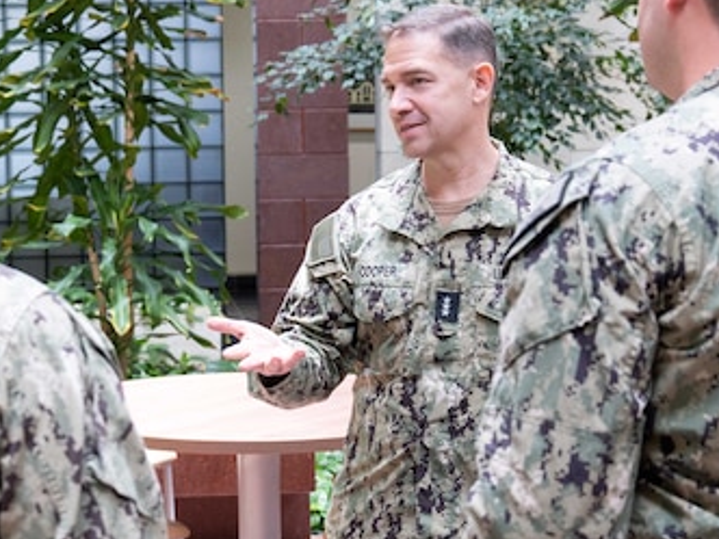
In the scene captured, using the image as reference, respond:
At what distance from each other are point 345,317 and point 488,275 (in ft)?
0.96

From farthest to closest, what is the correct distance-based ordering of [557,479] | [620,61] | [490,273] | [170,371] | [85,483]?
[620,61]
[170,371]
[490,273]
[557,479]
[85,483]

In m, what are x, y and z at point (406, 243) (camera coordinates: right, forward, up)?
(0.09, 3.00, 0.05)

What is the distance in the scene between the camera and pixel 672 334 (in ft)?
5.42

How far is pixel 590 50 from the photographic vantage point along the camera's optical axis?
707 centimetres

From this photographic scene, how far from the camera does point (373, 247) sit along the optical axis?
118 inches

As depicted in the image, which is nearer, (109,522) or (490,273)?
(109,522)

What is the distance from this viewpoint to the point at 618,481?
5.33ft

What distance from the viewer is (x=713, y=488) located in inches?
65.2

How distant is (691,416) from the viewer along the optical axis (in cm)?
166

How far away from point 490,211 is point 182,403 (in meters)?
1.80

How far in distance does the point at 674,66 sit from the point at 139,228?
3964 millimetres

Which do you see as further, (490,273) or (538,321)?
(490,273)

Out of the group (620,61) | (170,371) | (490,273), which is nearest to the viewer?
(490,273)

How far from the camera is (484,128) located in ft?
10.0

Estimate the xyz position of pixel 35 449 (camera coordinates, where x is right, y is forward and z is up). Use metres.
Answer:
(-0.27, 1.31, -0.15)

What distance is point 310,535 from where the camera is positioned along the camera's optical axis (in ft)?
19.3

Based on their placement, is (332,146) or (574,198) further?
(332,146)

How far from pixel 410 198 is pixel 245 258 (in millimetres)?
11588

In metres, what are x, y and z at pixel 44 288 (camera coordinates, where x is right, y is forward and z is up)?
(-0.27, 1.35, -0.02)

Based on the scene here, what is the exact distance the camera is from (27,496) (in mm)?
1305

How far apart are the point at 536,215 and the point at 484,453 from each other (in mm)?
263

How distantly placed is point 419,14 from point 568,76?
3.47 metres
